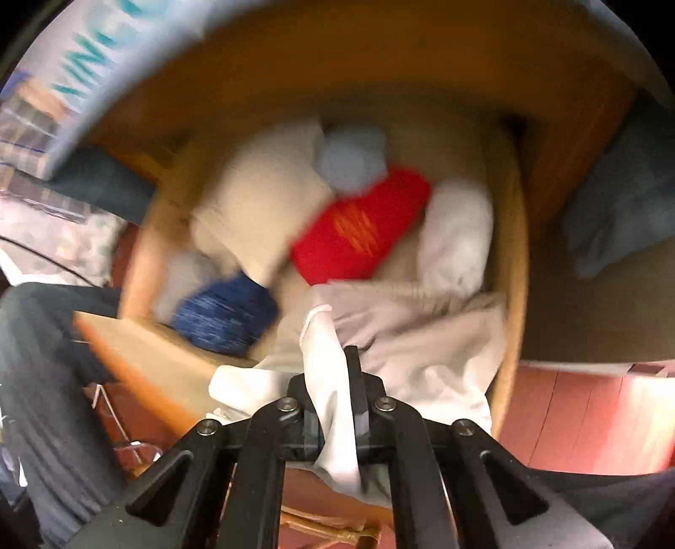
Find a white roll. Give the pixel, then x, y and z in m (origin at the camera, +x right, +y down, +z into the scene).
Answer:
(458, 237), at (0.084, -0.036, 0.165)

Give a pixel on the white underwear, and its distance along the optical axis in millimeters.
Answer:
(329,359), 92 millimeters

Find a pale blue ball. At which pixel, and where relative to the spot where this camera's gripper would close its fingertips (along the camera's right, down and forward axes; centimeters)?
(350, 158), offset (1.0, -13.9, 6.1)

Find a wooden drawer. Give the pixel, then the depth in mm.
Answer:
(513, 237), 138 mm

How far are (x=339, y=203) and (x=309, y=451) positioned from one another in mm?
174

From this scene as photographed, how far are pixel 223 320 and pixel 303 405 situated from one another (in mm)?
156

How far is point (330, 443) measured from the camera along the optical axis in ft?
0.217

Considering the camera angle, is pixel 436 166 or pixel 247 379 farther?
pixel 436 166

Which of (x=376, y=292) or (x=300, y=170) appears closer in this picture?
(x=376, y=292)

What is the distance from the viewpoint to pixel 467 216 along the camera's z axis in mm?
165

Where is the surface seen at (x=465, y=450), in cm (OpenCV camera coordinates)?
(3.4, 4.3, 5.3)

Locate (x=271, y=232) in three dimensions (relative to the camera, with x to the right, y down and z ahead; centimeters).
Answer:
(-5.4, -4.6, 20.5)

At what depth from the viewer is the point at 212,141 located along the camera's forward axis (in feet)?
0.894

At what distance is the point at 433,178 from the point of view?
0.695ft

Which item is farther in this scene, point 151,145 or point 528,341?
point 528,341

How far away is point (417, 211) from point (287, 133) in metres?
0.135

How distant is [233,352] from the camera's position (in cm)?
21.6

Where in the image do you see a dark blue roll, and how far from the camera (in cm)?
[224,313], 20.8 cm

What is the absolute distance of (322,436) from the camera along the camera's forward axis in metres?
0.070

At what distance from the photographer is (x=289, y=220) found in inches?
7.93

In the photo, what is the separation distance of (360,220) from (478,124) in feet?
0.584

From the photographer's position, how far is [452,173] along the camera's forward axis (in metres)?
0.208
